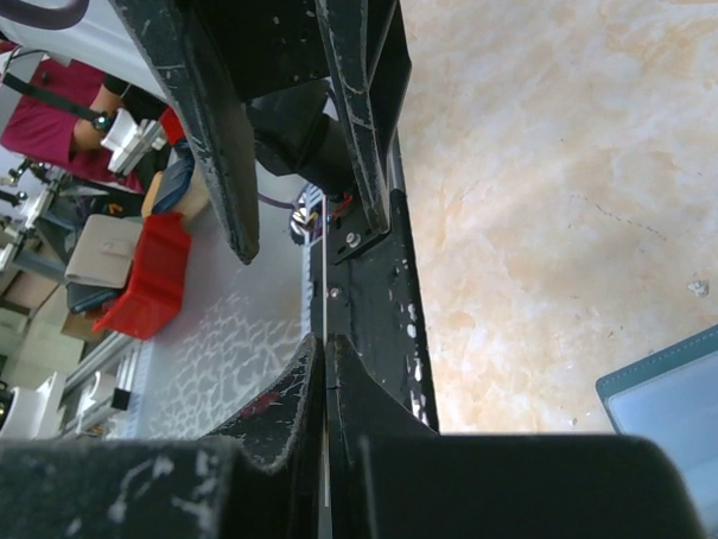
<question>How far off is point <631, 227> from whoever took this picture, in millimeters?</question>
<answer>291 mm</answer>
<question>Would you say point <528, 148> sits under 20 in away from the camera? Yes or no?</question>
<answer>Yes</answer>
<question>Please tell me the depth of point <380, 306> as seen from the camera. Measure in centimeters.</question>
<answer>41.7 cm</answer>
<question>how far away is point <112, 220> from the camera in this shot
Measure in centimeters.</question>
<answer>70.9 cm</answer>
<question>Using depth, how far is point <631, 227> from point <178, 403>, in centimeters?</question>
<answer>51.8 cm</answer>
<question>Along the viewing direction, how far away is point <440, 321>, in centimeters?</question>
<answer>36.7 cm</answer>
